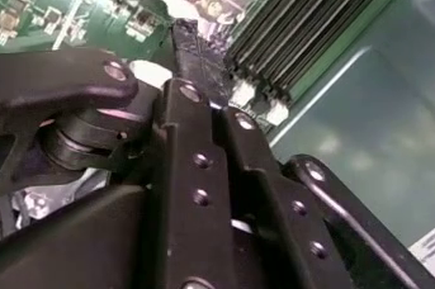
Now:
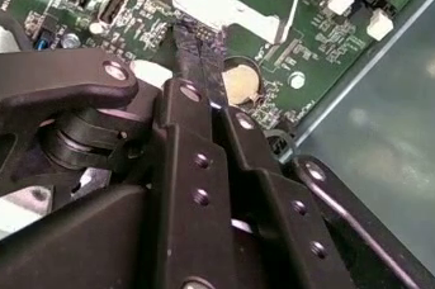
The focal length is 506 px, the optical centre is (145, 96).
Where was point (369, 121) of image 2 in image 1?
hidden
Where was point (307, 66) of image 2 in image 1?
hidden
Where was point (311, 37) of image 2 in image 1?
hidden
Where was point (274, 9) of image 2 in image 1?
hidden
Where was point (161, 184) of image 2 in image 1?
on the gripper
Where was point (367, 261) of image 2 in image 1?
on the gripper
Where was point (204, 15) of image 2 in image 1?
hidden
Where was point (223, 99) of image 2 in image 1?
on the gripper
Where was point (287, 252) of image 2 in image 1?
on the gripper
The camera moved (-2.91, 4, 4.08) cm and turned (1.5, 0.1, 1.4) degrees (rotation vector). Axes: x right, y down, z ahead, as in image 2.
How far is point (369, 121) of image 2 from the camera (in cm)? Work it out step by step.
In image 1: hidden, so can't triangulate
Depth ≈ 20.1 cm
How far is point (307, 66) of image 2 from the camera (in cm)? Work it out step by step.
In image 1: hidden, so can't triangulate
Depth ≈ 22.2 cm
